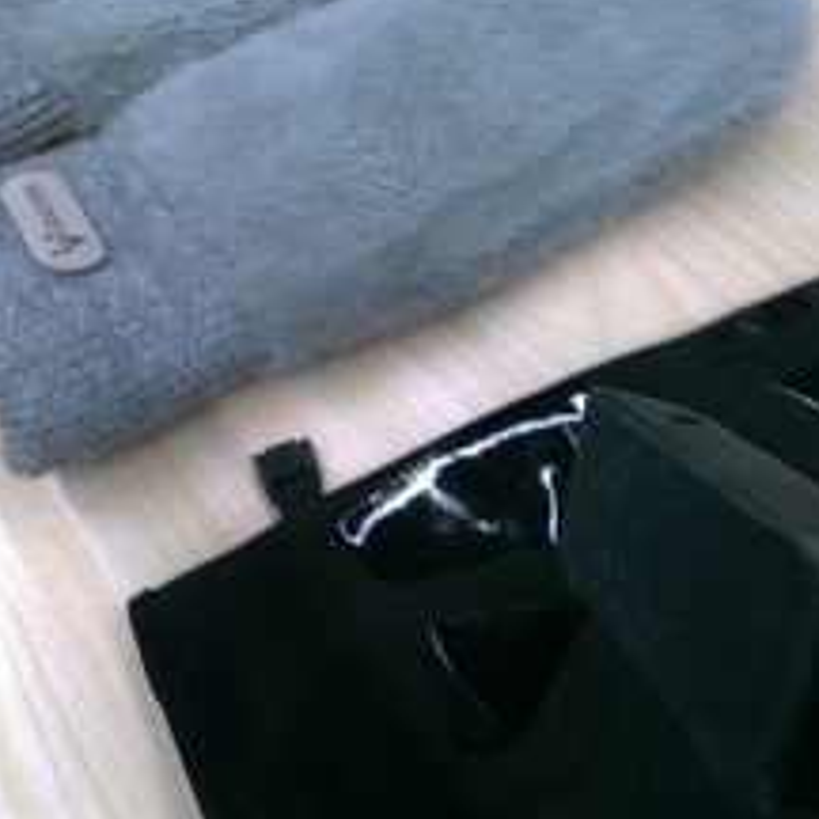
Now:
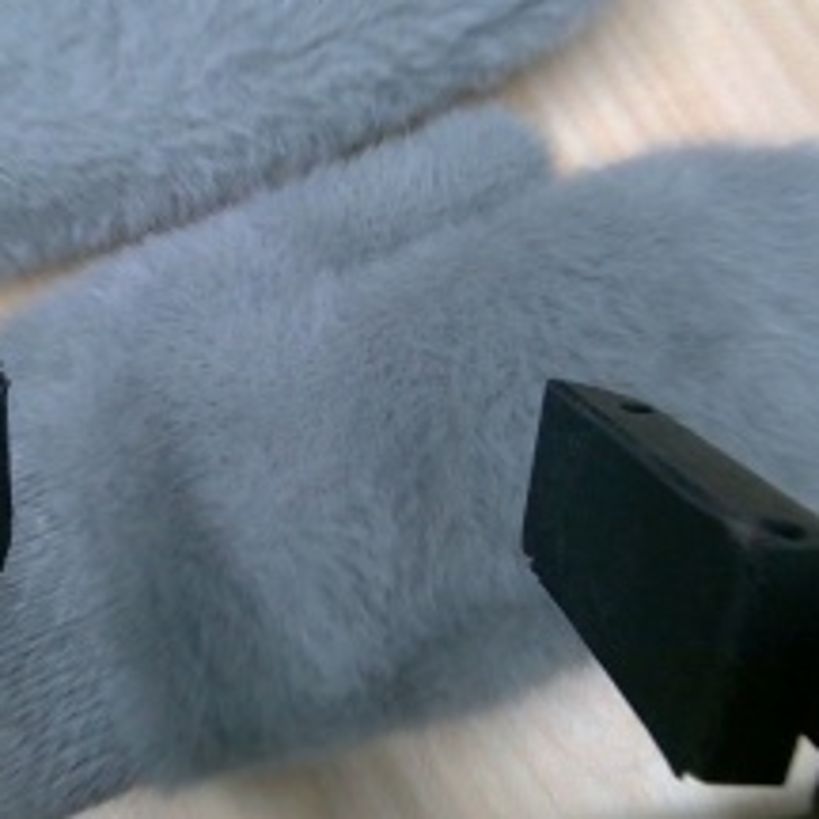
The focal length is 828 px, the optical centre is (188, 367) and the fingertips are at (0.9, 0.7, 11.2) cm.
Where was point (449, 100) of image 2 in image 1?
out of view
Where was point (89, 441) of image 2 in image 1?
[186, 152]
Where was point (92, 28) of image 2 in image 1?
out of view
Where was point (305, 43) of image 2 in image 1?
out of view
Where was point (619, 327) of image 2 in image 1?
[512, 28]
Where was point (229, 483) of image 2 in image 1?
[282, 144]
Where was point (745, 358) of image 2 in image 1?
[594, 31]
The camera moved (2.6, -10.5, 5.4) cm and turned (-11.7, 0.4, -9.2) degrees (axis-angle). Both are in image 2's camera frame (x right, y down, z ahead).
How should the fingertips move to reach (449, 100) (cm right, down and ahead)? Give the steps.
Same point in image 1: out of view, so can't triangulate
Depth ≈ 16.8 cm
Right of the camera = (x - centre x) * depth / focal length = (449 - 188) * 16.8 / 828 = 5.3 cm
Down from the camera = (y - centre y) * depth / focal length = (100 - 367) * 16.8 / 828 = -5.4 cm
Offset = (right, down, depth) - fingertips = (5.3, -5.4, 16.8) - (0.9, 0.7, 11.2) = (4.4, -6.1, 5.6) cm
Between the fingers? no
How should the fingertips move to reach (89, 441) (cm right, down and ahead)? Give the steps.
Same point in image 1: (186, 152)
Lens distortion: small
With the camera's turn undone = (186, 152) rotated by (11.7, -0.4, 9.2) degrees = (231, -38)
Disparity in y = -38 - 441 = -479 px
Pixels from centre = -38 - 367 = -405 px
Depth = (focal length * move down - pixels from centre * move ahead) / disparity = (828 * (-10.5) - (-405) * 5.4) / (-479) = (-8694 - (-2187)) / (-479) = -6507 / (-479) = 13.6 cm
Right of the camera = (x - centre x) * depth / focal length = (89 - 188) * 13.6 / 828 = -1.6 cm
Down from the camera = (y - centre y) * depth / focal length = (441 - 367) * 13.6 / 828 = 1.2 cm
Offset = (right, down, depth) - fingertips = (-1.6, 1.2, 13.6) - (0.9, 0.7, 11.2) = (-2.5, 0.5, 2.4) cm
Between the fingers? no
